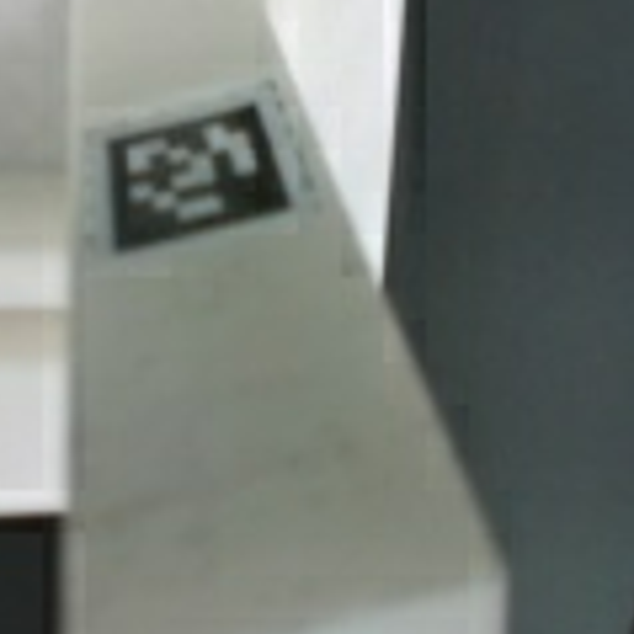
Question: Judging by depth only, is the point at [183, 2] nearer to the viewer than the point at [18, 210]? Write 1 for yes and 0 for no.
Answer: 1

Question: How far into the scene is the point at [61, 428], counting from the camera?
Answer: It's roughly 16.8 centimetres from the lens.

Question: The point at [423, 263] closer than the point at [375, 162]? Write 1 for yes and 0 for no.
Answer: 0

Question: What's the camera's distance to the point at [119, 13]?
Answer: The depth is 13.3 centimetres.

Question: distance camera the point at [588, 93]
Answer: Somewhere near 21.0 centimetres.

